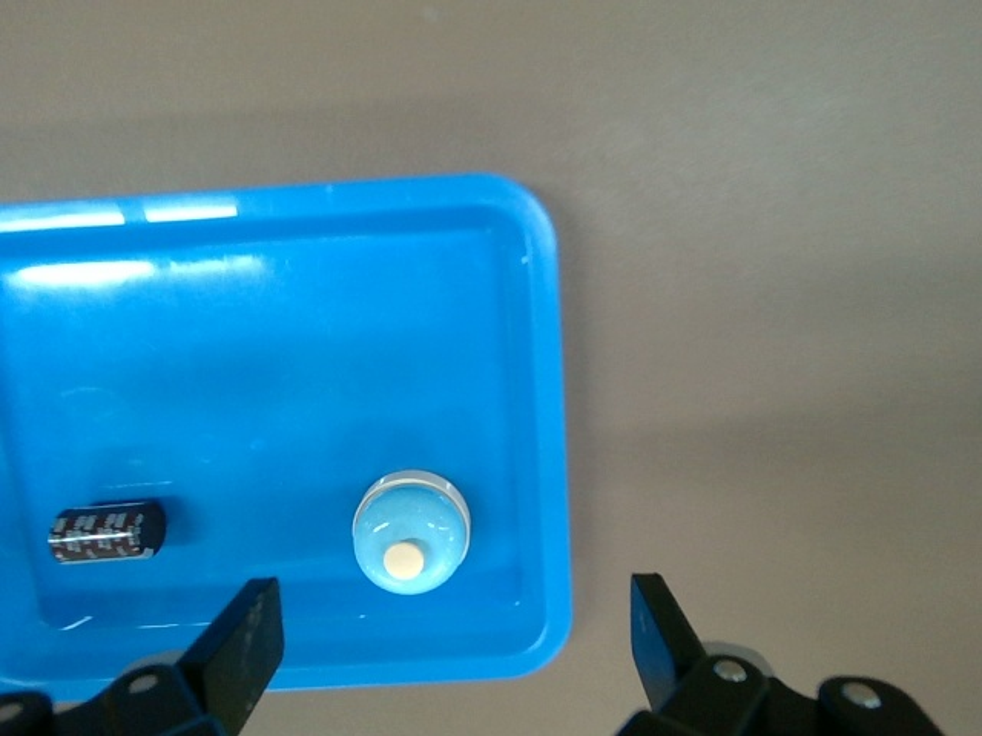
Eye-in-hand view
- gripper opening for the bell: 0.062 metres
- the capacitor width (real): 0.029 metres
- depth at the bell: 0.300 metres
